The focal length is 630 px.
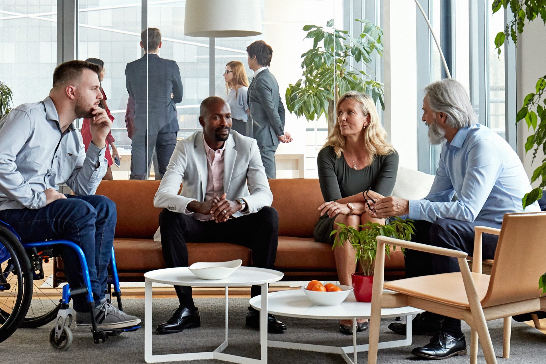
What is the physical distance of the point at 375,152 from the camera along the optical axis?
3572 mm

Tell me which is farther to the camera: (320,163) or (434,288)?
(320,163)

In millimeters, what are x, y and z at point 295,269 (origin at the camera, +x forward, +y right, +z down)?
(3265, 114, 450)

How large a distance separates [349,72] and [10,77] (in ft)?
8.23

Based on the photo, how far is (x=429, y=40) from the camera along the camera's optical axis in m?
5.79

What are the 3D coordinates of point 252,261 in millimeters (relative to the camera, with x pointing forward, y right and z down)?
(3226, -104, 406)

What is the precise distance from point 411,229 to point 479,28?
2.95 metres

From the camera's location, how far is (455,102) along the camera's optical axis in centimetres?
302

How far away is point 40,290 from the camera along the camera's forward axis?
394 centimetres

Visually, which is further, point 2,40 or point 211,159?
point 2,40

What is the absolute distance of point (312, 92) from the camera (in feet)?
15.2

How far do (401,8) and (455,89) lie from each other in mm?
2550

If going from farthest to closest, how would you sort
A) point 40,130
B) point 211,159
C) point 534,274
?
point 211,159, point 40,130, point 534,274

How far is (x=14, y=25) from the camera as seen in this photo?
4.55m

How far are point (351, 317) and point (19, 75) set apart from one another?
3.32m

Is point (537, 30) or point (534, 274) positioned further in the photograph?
point (537, 30)

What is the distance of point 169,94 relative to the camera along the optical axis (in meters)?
4.68

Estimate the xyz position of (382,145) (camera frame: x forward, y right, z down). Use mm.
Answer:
(3580, 617, -207)

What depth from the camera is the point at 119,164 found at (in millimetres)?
4593

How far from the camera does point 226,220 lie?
329cm

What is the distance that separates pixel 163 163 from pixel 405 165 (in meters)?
1.99

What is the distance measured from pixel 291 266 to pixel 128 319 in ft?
2.89

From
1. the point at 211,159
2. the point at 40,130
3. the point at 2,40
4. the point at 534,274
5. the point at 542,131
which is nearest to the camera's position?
the point at 542,131
